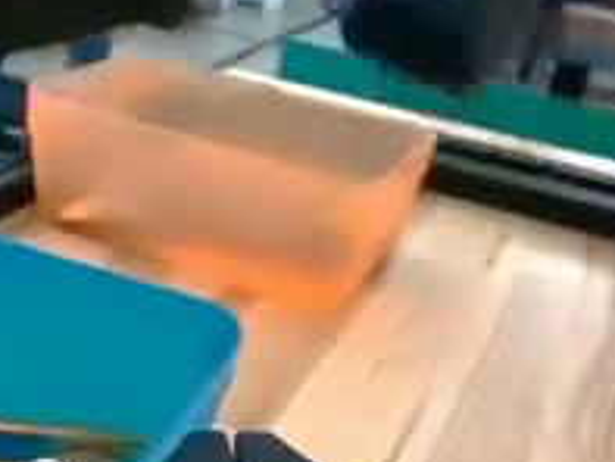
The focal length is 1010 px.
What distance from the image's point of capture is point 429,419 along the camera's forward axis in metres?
0.405

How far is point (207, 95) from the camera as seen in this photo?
59.3 cm

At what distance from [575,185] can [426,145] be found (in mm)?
201

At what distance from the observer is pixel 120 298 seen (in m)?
0.327

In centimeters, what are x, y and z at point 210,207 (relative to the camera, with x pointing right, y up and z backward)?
(-4.7, 1.1, -47.7)

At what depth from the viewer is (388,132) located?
1.856ft

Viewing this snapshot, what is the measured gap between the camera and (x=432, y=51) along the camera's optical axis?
16.9 cm

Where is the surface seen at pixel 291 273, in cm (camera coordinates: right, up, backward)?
(-0.9, -2.0, -47.6)

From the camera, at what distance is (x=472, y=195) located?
26.38 inches

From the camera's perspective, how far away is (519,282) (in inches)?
21.85

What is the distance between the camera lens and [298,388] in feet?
1.341

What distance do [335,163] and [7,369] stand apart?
10.81 inches

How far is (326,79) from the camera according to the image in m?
1.616

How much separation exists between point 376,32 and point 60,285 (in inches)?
7.41

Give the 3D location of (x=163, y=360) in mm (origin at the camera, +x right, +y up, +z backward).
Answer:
(-47, -42, -326)

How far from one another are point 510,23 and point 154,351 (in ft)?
0.631

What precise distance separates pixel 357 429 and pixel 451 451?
0.035 m

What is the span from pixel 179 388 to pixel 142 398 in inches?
0.61
